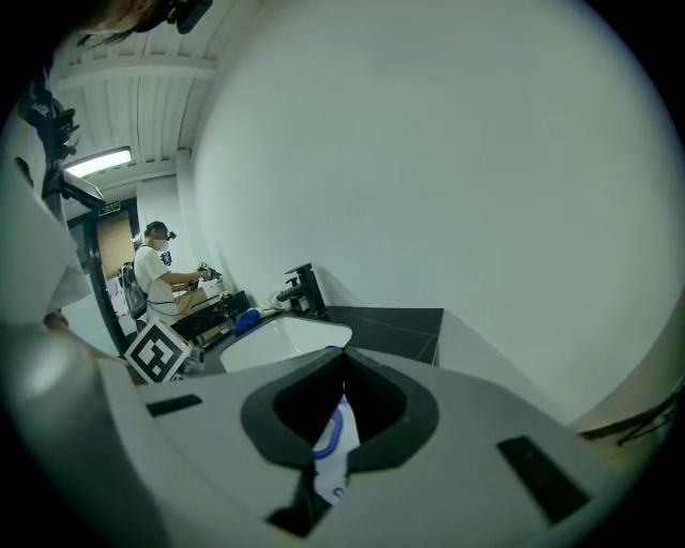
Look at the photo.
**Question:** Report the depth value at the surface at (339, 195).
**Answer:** I'd estimate 42.2 centimeters.

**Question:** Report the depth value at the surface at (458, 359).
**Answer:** I'd estimate 35.8 centimeters.

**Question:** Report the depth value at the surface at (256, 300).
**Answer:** I'd estimate 100.9 centimeters.

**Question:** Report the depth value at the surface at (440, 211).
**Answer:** I'd estimate 29.6 centimeters.

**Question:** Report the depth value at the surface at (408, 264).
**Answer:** I'd estimate 37.7 centimeters.

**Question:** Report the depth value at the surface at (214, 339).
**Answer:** I'd estimate 51.3 centimeters.

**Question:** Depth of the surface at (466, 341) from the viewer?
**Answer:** 33.6 centimeters or so.

